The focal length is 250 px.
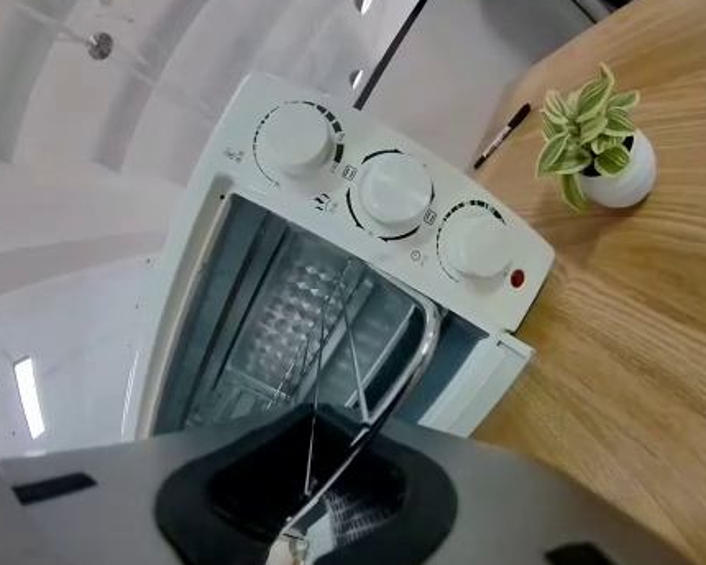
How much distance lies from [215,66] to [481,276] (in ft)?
14.33

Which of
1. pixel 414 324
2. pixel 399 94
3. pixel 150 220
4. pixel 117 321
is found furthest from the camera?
pixel 117 321

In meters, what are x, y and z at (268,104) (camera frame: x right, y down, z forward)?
(-0.047, -0.106, 0.122)

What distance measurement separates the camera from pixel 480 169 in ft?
1.31

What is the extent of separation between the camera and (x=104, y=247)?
1058 mm

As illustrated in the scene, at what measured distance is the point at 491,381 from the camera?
0.16 m

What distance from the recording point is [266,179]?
133mm

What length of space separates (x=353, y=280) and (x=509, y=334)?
259mm

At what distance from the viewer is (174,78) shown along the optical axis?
2059mm

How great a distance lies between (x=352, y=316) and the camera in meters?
0.40

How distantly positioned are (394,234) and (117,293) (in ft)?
14.55

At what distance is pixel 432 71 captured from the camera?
395mm

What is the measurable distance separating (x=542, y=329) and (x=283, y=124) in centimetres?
22.9

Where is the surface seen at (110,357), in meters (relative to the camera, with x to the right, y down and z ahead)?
(-4.040, 1.288, 2.905)

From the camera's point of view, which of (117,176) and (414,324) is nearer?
(414,324)

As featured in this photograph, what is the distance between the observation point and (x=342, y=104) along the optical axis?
0.13m

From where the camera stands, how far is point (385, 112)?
1.343ft

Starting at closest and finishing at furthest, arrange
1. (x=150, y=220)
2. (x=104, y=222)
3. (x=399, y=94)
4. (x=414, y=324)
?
(x=414, y=324) < (x=399, y=94) < (x=104, y=222) < (x=150, y=220)

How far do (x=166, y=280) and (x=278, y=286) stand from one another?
10.24 inches

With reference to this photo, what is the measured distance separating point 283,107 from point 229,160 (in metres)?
0.04

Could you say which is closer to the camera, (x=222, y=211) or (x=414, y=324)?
(x=222, y=211)

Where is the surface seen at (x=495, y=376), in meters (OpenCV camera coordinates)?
(0.101, 0.065, 0.160)

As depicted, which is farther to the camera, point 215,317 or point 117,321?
point 117,321
